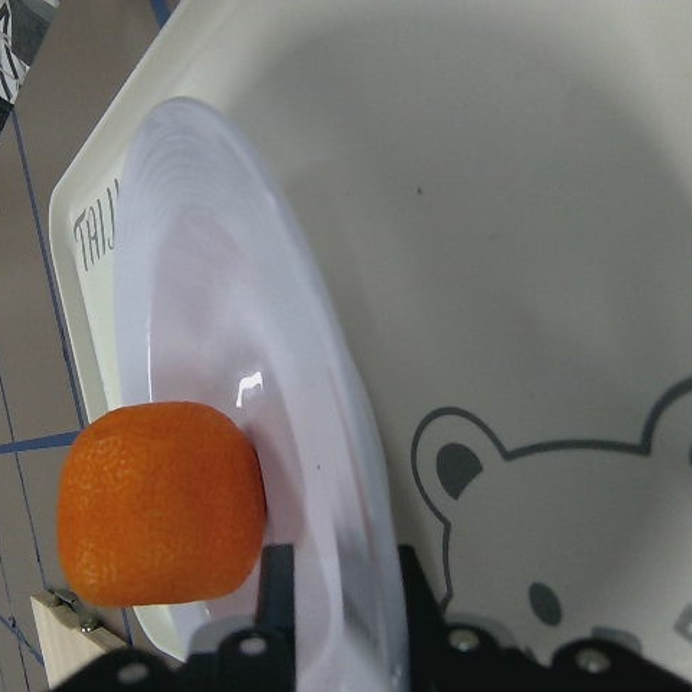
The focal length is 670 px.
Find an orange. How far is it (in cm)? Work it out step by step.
Pixel: (160, 505)
Endpoints: (58, 504), (264, 504)
Apparent span = 264 - 58 = 206 px
True span: about 6.4 cm
Depth = focal length * true span / apparent span = 670 * 6.4 / 206 = 20.8 cm
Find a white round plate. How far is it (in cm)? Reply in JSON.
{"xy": [228, 325], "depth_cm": 23.5}
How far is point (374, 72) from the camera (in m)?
0.18
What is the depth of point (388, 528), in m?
0.18
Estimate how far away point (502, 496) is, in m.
0.17
